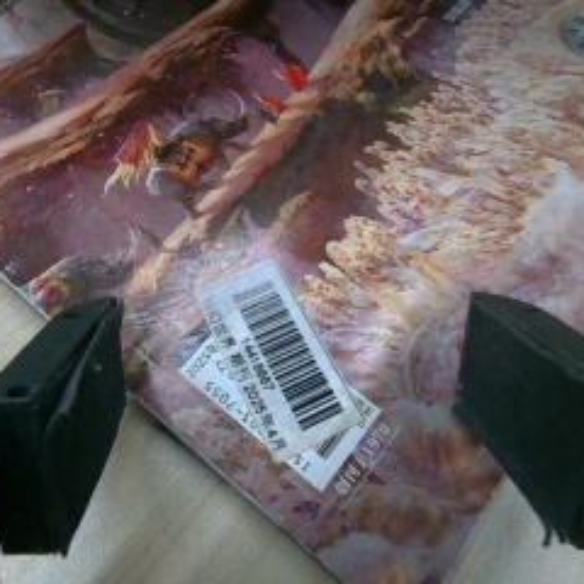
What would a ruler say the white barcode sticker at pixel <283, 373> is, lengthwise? I'd say 0.040 m.
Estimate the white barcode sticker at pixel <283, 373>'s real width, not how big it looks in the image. The white barcode sticker at pixel <283, 373>: about 0.019 m.
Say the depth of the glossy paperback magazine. 0.131 m or so.
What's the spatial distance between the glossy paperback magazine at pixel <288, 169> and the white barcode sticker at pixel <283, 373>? Just about 0.053 m.
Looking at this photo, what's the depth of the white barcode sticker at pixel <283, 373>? Depth: 0.108 m.
